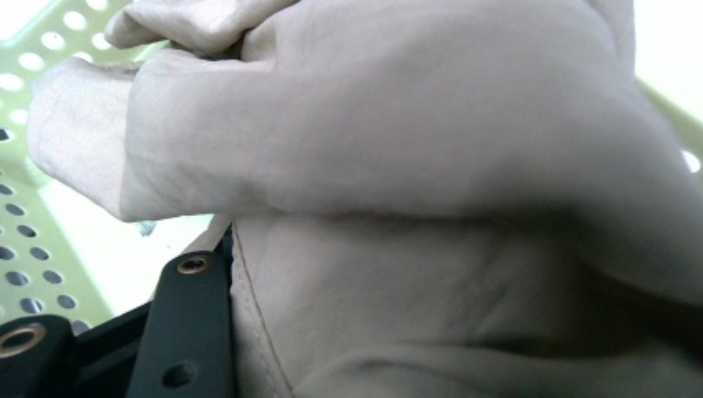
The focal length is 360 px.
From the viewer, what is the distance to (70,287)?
184 mm

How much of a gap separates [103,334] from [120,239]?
0.460 feet

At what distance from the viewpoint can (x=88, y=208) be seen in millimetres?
199

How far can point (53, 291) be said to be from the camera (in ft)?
0.585

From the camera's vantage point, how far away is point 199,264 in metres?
0.084

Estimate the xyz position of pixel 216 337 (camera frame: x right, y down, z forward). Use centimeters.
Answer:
(-2.4, 2.4, 6.2)

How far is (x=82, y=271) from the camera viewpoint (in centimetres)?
19.1

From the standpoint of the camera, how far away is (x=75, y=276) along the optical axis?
7.41 inches

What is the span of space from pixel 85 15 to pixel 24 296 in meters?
0.139

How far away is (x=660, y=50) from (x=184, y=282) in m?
0.216

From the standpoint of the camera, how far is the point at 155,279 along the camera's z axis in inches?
7.25

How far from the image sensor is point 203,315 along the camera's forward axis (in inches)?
2.65

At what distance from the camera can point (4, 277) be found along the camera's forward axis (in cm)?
16.7

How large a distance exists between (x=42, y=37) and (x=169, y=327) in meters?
0.197

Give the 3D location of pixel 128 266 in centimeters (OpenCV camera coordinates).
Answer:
(-11.7, 3.5, 18.8)

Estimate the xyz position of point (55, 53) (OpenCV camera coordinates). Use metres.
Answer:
(-0.154, -0.076, 0.186)

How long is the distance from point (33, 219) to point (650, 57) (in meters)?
0.322

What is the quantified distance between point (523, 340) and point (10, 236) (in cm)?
23.6
